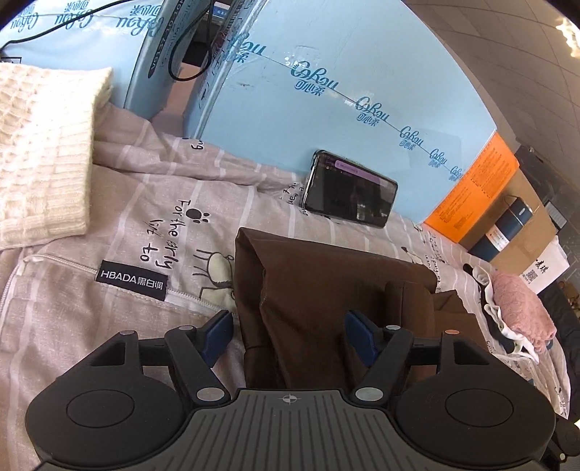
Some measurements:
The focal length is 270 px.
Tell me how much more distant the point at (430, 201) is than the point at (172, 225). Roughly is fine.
274 mm.
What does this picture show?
A black gripper reaches over a dark brown cloth on a pale patterned blanket, with light blue boxes, a small black glossy object and other items around it.
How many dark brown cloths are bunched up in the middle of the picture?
One
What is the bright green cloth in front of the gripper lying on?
The cloth is dark brown, not green; it lies on a pale patterned blanket.
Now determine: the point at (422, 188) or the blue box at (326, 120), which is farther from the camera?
The point at (422, 188).
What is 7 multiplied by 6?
42
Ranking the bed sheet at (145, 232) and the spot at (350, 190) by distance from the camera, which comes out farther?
The spot at (350, 190).
